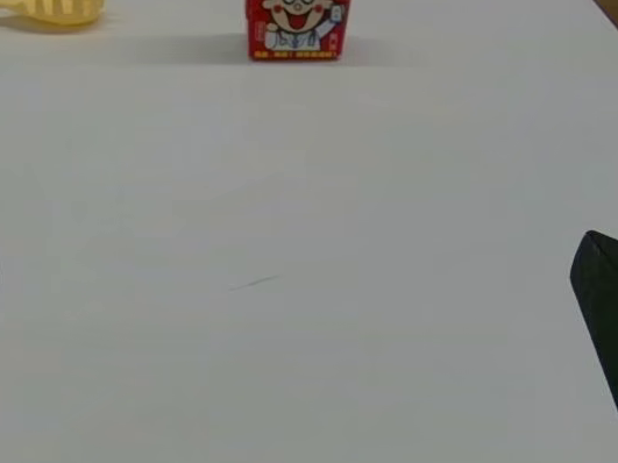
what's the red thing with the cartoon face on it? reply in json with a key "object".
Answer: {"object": "small carton or box"}
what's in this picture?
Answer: a mostly bare white tabletop with a red carton showing a cartoon face and a yellow plastic item at the top edge, plus a dark gripper finger on the right.
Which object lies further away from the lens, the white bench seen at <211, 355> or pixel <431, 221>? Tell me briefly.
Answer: It's pixel <431, 221>.
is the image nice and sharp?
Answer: not really, it's a bit soft and low-res.
